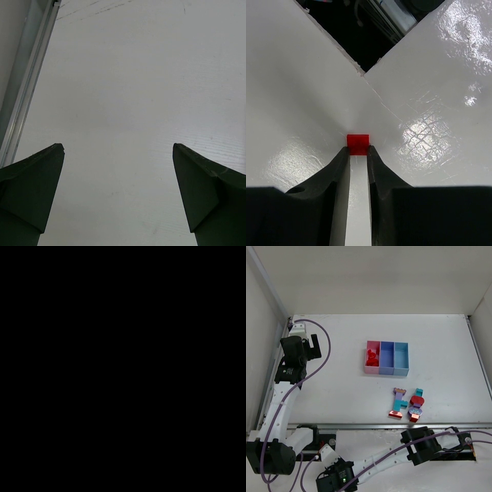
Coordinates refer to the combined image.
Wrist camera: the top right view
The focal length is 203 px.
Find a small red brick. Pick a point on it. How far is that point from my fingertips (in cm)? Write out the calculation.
Where the fingertips would meet: at (359, 150), depth ≈ 14.9 cm
Small red brick: at (357, 144), depth ≈ 15.0 cm
Forward = object depth - fingertip depth = 15.0 - 14.9 = 0.1 cm
Right of the fingertips ≈ -0.1 cm
Down from the fingertips ≈ -0.5 cm
Distance = √(forward² + right² + down²) = √(0.1² + (-0.1)² + (-0.5)²) = 0.5 cm
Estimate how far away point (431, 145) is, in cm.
15.0
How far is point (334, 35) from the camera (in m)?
0.126
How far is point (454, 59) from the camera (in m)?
0.125
